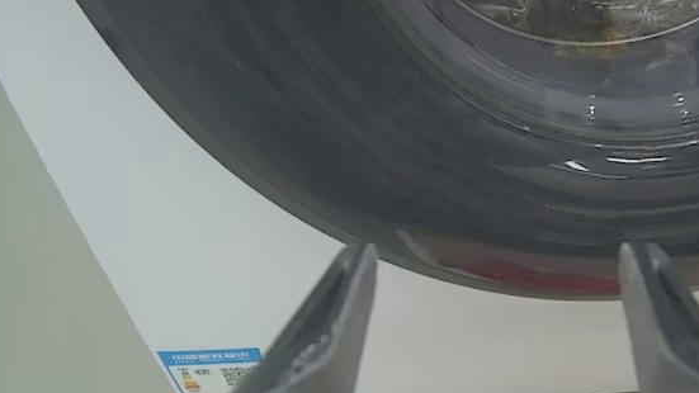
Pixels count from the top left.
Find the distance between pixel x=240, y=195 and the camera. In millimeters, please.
351 millimeters.
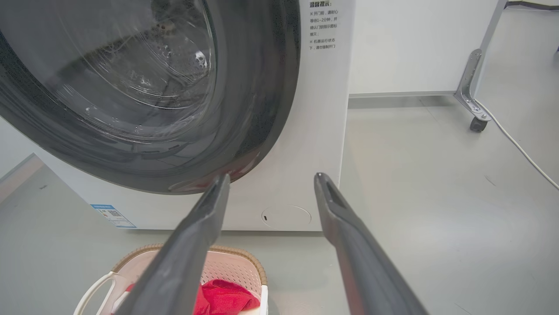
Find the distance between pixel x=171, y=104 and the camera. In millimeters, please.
341 millimeters.
